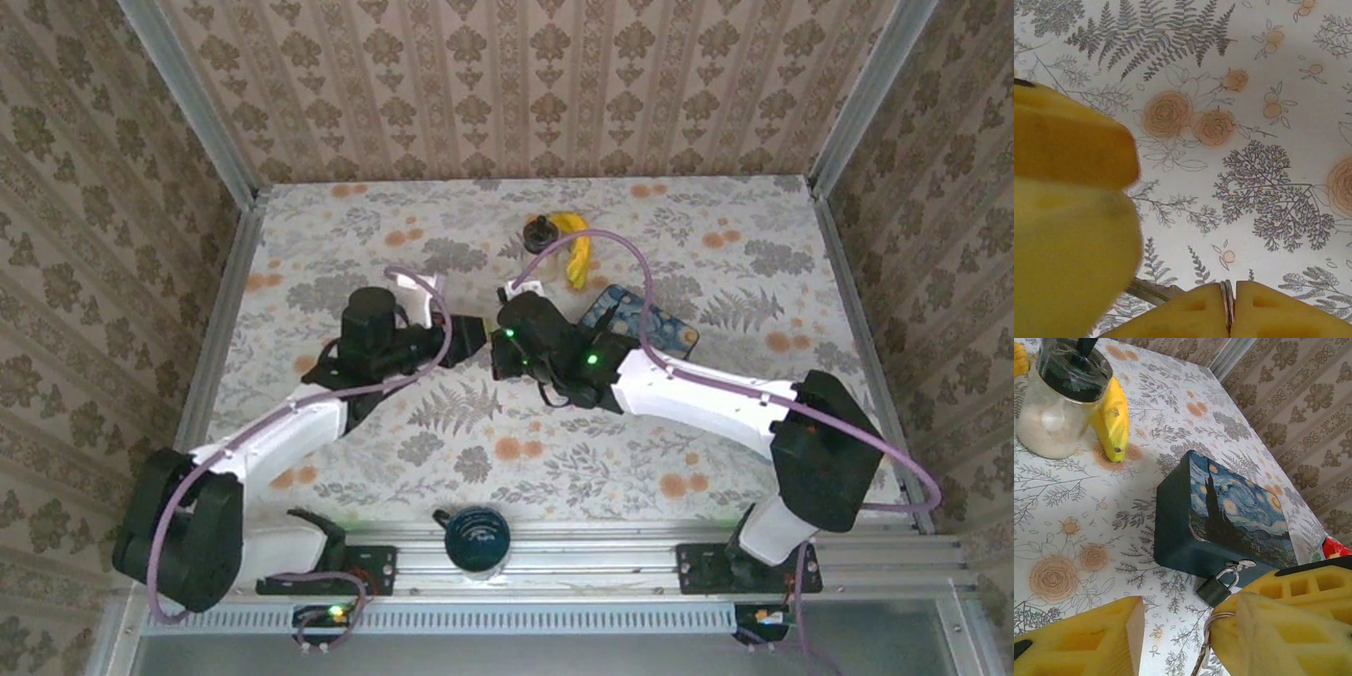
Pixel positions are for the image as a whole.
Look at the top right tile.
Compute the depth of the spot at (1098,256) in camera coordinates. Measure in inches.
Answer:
~3.0in.
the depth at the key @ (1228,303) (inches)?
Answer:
~3.2in.
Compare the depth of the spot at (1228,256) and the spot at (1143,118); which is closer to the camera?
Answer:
The spot at (1228,256).
